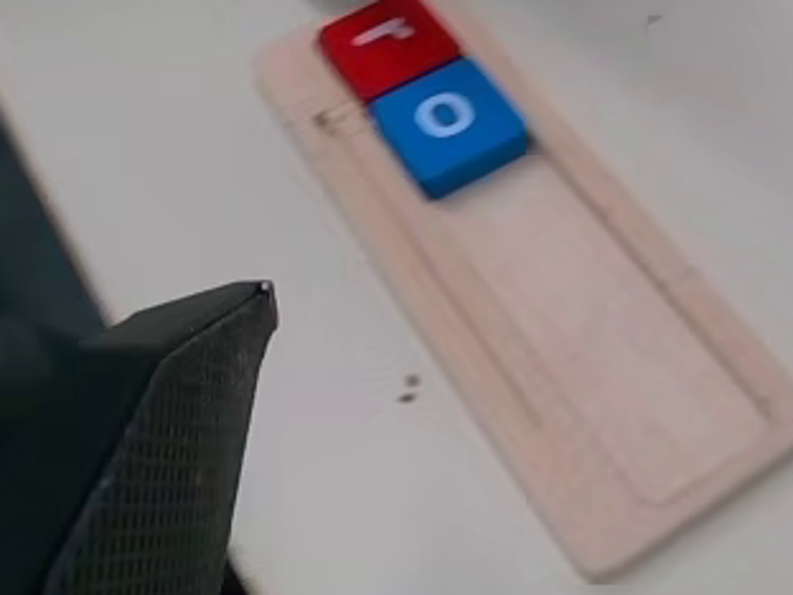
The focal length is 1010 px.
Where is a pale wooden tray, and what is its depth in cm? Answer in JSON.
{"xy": [623, 395], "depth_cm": 21.7}
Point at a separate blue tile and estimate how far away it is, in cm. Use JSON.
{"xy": [451, 123], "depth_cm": 24.7}
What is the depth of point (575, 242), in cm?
23.7
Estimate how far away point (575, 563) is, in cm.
20.1
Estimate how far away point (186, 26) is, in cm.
28.0
